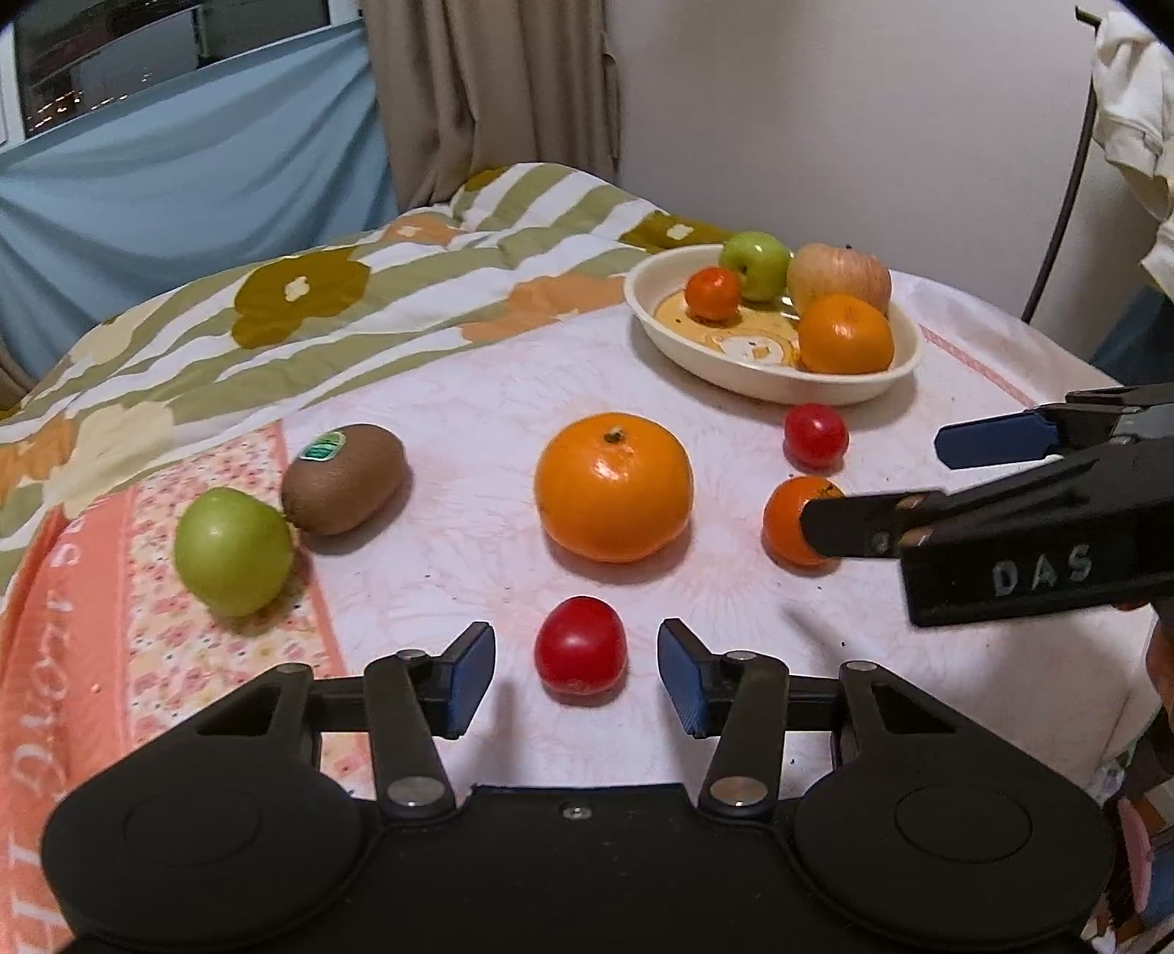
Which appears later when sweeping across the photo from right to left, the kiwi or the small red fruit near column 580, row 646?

the kiwi

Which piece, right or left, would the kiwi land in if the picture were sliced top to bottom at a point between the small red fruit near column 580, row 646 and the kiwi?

left

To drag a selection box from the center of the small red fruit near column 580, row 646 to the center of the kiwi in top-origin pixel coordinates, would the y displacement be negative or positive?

negative

